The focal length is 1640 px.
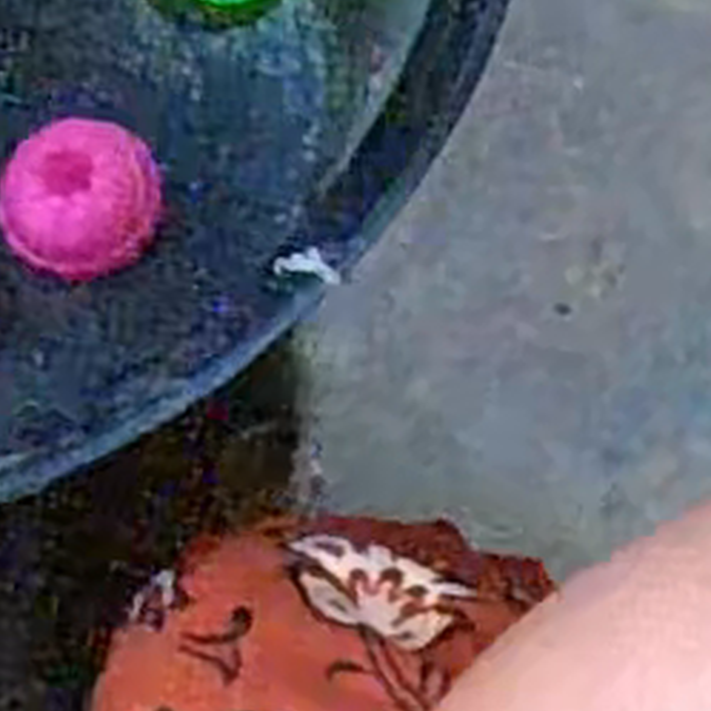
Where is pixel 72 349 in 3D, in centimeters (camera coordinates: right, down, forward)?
(-10.6, -0.2, 61.3)

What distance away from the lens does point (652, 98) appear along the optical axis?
0.836m

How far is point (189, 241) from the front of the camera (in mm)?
621

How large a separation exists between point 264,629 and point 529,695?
0.720 ft

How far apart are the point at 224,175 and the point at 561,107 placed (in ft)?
0.850

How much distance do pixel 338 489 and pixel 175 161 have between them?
20.2 centimetres

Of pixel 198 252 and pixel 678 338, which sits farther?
pixel 678 338

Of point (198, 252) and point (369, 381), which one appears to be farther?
point (369, 381)

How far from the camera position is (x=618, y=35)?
84.4 centimetres

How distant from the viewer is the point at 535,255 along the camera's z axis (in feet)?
2.642

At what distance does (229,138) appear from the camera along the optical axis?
628 mm

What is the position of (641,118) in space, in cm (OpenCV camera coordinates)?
(14.5, -12.1, 83.1)

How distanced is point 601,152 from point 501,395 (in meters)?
0.138

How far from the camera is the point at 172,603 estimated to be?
1.694 feet

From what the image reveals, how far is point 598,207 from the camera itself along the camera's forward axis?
32.13 inches

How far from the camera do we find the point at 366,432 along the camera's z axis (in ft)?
2.528

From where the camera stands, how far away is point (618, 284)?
2.643 feet

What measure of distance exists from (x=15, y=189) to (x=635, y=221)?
1.139 ft

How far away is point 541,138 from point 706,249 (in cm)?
9.9

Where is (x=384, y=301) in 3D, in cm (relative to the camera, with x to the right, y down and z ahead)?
(1.4, -2.6, 78.3)
